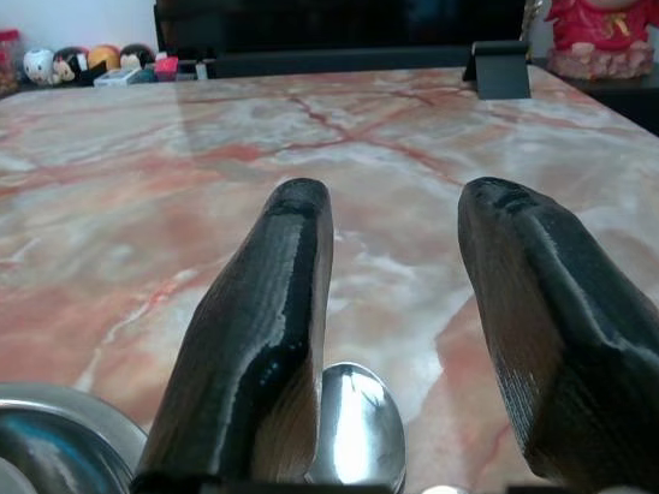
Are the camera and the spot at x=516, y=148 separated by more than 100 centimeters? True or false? false
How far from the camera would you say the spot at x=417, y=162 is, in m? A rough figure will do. 0.44
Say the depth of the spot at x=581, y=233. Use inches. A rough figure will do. 3
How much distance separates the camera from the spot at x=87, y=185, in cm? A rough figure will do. 43
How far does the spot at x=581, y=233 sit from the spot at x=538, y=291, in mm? 14
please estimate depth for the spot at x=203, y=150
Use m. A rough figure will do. 0.49
